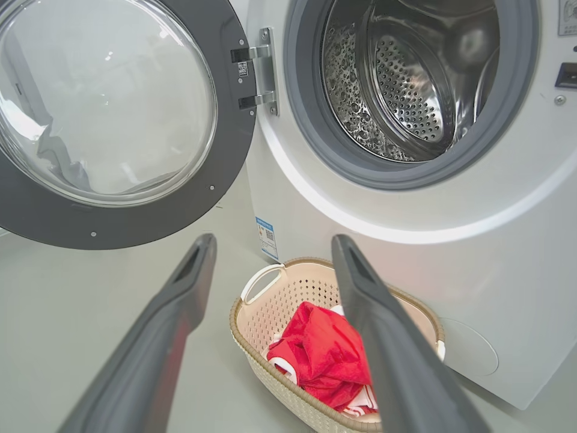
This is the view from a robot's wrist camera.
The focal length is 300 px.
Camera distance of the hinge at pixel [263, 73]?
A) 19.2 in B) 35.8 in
A)
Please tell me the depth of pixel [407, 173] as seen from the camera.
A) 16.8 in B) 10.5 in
A)
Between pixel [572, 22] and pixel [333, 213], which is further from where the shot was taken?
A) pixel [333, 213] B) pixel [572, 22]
A)
